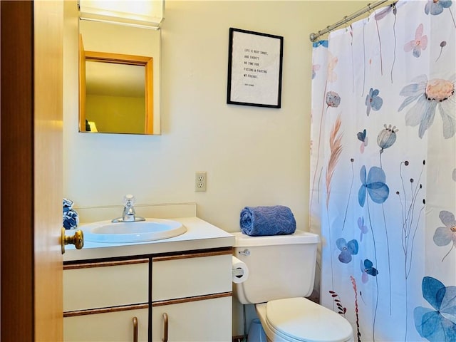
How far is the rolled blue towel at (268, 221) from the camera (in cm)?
176.5
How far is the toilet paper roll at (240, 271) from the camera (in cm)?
147.1
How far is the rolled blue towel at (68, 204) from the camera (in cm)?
143.9
